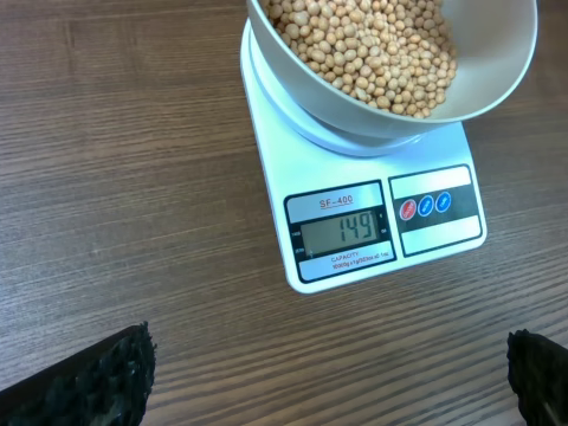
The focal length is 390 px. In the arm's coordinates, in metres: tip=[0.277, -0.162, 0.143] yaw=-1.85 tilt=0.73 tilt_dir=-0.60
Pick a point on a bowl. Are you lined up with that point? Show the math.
Bowl: pixel (494, 24)
Going straight down, the gripper lands at: (271, 321)
Offset right in the image ≈ 0.121 m
Offset up in the image ≈ 0.181 m
Image right, in the arm's axes = (cos(yaw), sin(yaw)) = (cos(-1.85), sin(-1.85)) = (-0.276, -0.961)
Image up, in the arm's axes = (-sin(yaw), cos(yaw)) = (0.961, -0.276)
Move = offset right · image right + offset up · image up = 0.121 · (-0.276, -0.961) + 0.181 · (0.961, -0.276) = (0.141, -0.166) m
Goal = tip + move = (0.277, -0.162) + (0.141, -0.166) = (0.418, -0.328) m
Distance to move = √(0.141² + (-0.166)²) = 0.218 m
Lined up (within 0.02 m)? 0.218 ≥ 0.02, so no
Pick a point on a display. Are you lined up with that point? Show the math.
Display: pixel (333, 234)
Going straight down, the gripper lands at: (271, 321)
Offset right in the image ≈ 0.034 m
Offset up in the image ≈ 0.055 m
Image right, in the arm's axes = (cos(yaw), sin(yaw)) = (cos(-1.85), sin(-1.85)) = (-0.276, -0.961)
Image up, in the arm's axes = (-sin(yaw), cos(yaw)) = (0.961, -0.276)
Move = offset right · image right + offset up · image up = 0.034 · (-0.276, -0.961) + 0.055 · (0.961, -0.276) = (0.043, -0.048) m
Goal = tip + move = (0.277, -0.162) + (0.043, -0.048) = (0.320, -0.210) m
Distance to move = √(0.043² + (-0.048)²) = 0.064 m
Lined up (within 0.02 m)? 0.064 ≥ 0.02, so no
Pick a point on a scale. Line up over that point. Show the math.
Scale: pixel (378, 208)
Going straight down, the gripper lands at: (271, 321)
Offset right in the image ≈ 0.065 m
Offset up in the image ≈ 0.074 m
Image right, in the arm's axes = (cos(yaw), sin(yaw)) = (cos(-1.85), sin(-1.85)) = (-0.276, -0.961)
Image up, in the arm's axes = (-sin(yaw), cos(yaw)) = (0.961, -0.276)
Move = offset right · image right + offset up · image up = 0.065 · (-0.276, -0.961) + 0.074 · (0.961, -0.276) = (0.053, -0.083) m
Goal = tip + move = (0.277, -0.162) + (0.053, -0.083) = (0.330, -0.245) m
Distance to move = √(0.053² + (-0.083)²) = 0.098 m
Lined up before moving (within 0.02 m)? 0.098 ≥ 0.02, so no
